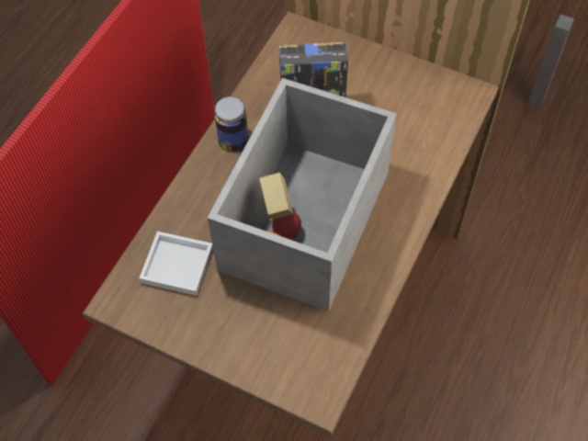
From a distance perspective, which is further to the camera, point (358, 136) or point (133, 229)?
point (133, 229)

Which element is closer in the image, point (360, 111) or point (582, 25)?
point (360, 111)

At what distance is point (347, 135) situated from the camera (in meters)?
1.942

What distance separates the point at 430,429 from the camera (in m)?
2.473

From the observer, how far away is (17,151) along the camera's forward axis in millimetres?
1922

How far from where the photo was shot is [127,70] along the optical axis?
2.235 metres

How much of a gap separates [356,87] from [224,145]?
368mm

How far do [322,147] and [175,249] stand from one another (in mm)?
412

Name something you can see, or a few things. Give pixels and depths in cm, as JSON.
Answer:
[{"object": "jar", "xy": [231, 124], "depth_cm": 196.9}, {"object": "tray", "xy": [176, 263], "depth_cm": 190.3}]

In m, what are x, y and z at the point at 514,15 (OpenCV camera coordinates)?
(0.491, -0.458, 1.950)

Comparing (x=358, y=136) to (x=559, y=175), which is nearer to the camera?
(x=358, y=136)

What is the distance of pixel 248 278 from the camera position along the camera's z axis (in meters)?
1.868

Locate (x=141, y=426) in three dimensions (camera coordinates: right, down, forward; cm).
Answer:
(-43.5, 58.7, 248.6)

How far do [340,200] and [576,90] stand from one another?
58.82 inches

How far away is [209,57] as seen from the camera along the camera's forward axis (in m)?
3.199

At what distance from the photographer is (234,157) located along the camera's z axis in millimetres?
2050

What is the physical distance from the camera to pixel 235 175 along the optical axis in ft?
5.767

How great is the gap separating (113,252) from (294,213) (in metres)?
0.879
